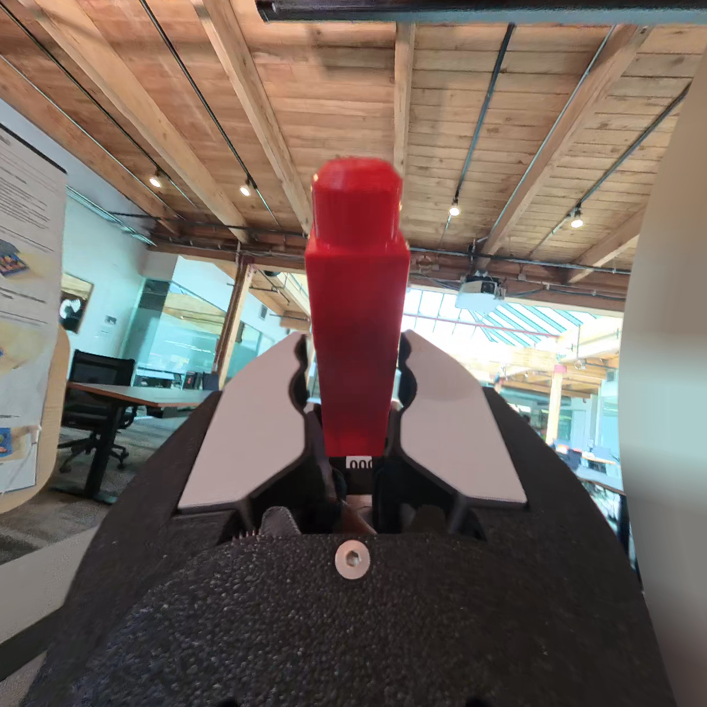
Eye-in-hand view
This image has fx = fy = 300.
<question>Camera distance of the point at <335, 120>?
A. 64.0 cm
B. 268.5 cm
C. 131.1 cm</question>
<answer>B</answer>
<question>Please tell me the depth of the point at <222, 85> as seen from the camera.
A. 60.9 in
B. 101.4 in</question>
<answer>B</answer>
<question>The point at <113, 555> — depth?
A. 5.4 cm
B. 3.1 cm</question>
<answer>A</answer>
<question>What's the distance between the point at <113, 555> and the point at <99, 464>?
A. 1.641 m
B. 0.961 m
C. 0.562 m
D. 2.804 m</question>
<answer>D</answer>
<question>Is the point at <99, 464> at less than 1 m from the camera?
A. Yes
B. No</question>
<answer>B</answer>
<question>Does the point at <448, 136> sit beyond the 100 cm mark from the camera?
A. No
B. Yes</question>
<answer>B</answer>
